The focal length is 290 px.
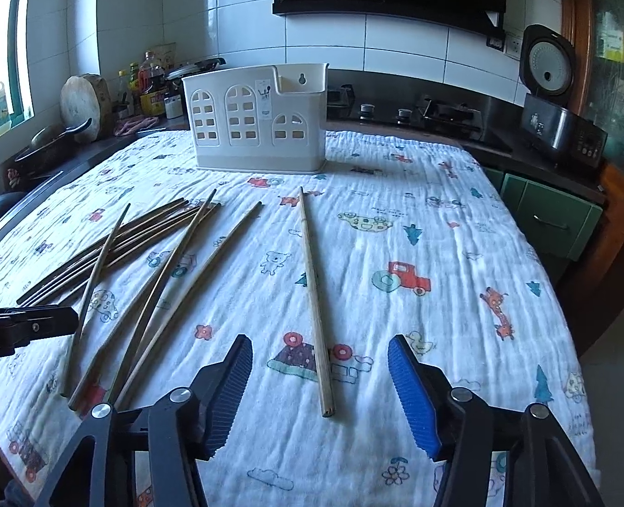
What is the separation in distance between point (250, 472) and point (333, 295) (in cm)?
12.5

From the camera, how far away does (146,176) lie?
1.296 ft

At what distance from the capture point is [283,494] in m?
0.094

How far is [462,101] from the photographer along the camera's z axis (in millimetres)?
916

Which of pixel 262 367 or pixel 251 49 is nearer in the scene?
pixel 262 367

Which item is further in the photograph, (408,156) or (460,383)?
(408,156)

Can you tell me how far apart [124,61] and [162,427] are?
1.409m

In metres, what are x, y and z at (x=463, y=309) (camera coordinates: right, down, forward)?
(0.107, 0.038, 0.179)

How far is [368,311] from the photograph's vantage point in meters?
0.180

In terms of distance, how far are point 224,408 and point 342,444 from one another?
2.84 inches

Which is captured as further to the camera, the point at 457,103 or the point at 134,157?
the point at 457,103

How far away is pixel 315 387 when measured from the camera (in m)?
0.140

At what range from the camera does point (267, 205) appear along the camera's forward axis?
288mm

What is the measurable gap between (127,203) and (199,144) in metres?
0.132

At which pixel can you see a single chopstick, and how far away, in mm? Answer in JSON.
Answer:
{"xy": [314, 296], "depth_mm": 185}

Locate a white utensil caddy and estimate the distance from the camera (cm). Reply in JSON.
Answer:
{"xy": [254, 125], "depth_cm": 32.6}

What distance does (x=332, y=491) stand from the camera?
0.095m

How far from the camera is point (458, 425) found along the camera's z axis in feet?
0.200

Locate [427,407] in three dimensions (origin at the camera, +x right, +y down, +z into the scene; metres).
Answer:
(0.034, 0.045, 0.070)
